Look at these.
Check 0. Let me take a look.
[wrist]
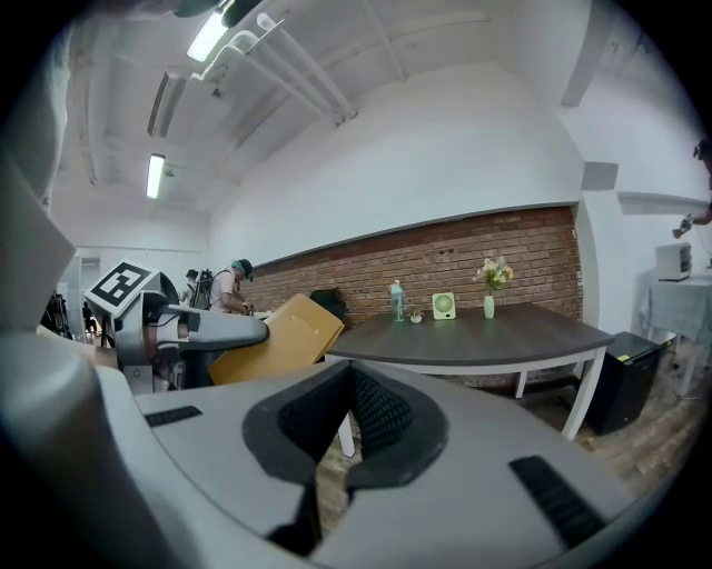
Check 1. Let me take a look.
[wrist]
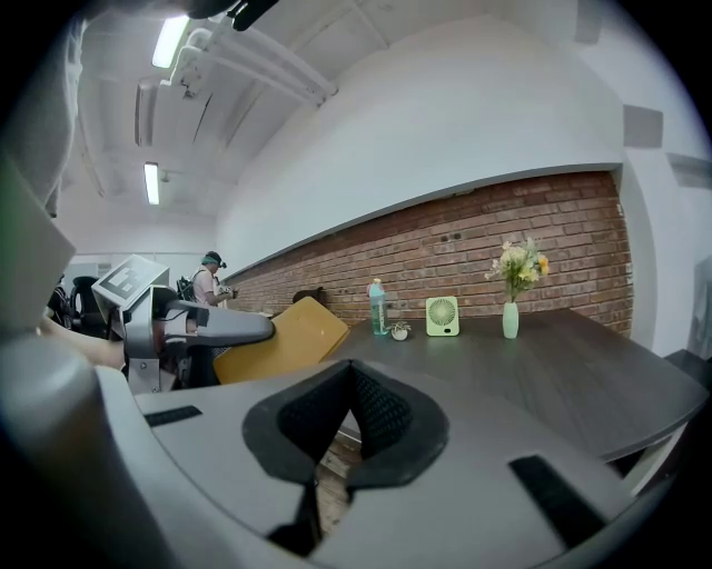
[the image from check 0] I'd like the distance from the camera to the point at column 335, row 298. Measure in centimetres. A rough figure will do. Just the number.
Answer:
150
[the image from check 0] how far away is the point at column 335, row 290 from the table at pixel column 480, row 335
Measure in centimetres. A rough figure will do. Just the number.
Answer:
117
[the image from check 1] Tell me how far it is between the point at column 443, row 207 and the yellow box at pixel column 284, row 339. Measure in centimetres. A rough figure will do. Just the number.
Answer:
100
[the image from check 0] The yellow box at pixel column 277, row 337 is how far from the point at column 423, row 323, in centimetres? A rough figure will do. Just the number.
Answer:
94
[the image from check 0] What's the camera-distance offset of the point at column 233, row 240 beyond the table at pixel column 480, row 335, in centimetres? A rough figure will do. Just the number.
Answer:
192
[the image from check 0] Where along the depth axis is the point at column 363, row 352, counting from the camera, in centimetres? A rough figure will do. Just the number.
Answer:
65
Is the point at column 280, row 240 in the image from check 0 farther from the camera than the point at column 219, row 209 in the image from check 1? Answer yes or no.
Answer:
no
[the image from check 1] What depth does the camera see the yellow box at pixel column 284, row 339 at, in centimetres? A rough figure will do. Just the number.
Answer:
17
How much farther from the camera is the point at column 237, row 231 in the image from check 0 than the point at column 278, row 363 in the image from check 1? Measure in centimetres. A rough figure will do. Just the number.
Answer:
229
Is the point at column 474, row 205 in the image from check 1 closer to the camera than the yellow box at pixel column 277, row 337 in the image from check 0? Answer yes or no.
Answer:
no
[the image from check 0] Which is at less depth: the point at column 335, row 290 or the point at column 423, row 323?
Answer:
point at column 423, row 323
